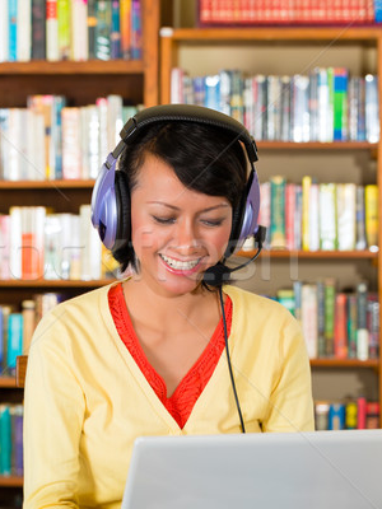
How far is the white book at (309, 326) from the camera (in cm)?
264.3
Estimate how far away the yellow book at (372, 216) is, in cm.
261.1
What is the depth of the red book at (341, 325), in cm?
263.7
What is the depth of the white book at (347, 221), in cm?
262.1
